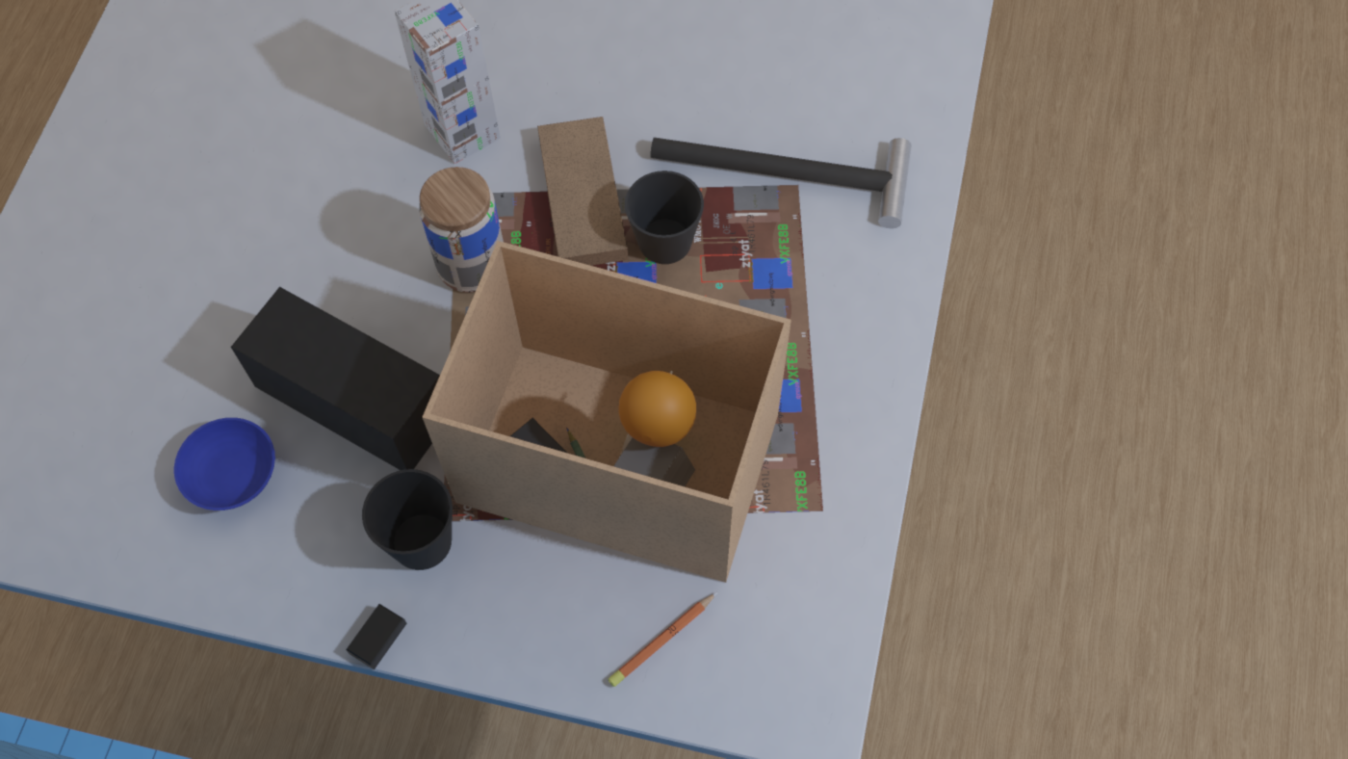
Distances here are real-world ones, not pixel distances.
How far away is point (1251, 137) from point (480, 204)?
179.0 cm

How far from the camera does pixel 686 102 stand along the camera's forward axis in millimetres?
1780

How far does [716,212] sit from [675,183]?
0.081 m

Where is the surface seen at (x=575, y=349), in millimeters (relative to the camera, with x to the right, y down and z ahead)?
(-108, -33, 1592)

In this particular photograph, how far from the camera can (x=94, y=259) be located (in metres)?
1.688

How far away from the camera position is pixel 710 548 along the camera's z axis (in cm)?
143.3

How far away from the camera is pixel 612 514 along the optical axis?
4.702 feet

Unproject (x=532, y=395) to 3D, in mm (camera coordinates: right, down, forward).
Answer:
(-155, 17, 1604)

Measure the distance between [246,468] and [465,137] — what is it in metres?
0.460

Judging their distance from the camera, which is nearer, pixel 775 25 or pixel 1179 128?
pixel 775 25

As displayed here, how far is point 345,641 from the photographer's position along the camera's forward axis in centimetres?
148.9

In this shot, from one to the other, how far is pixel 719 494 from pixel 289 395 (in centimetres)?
47.2

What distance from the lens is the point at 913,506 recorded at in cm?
243.3

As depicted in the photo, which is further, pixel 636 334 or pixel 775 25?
pixel 775 25

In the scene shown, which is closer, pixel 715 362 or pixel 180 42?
pixel 715 362

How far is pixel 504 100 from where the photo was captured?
178.3cm

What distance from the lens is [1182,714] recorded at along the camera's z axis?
89.75 inches
